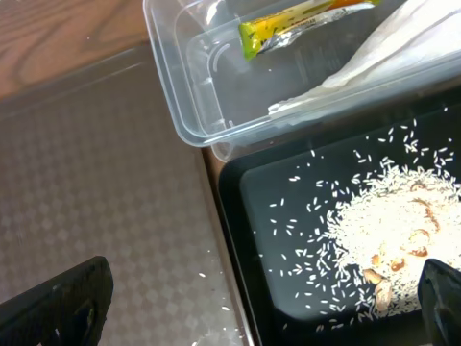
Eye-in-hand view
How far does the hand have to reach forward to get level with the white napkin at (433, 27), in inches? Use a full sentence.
For the fingertips to be even with the white napkin at (433, 27), the arm must advance 9.1 in.
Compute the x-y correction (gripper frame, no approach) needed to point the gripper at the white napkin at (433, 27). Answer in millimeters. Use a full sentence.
To line the gripper up with the white napkin at (433, 27) in its own frame, it should move 151 mm to the right and 74 mm up.
